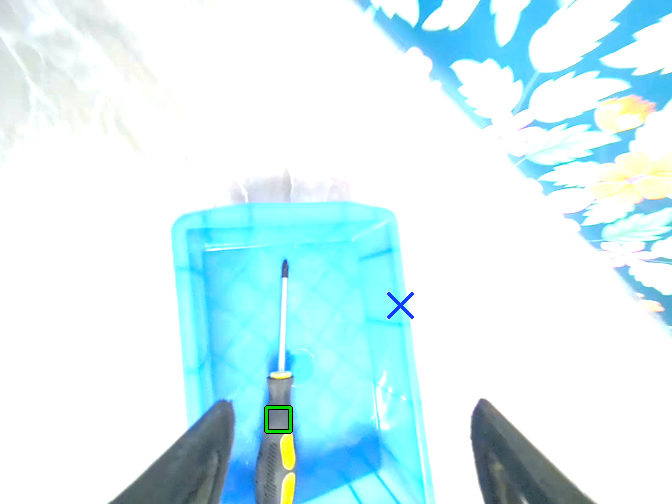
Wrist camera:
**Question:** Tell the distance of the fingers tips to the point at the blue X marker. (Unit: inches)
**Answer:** 4.0

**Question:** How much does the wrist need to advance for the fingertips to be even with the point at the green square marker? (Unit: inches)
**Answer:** 2.6

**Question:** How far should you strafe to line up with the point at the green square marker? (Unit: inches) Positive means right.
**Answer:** -2.1

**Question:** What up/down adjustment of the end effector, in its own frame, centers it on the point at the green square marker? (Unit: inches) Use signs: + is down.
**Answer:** 3.7

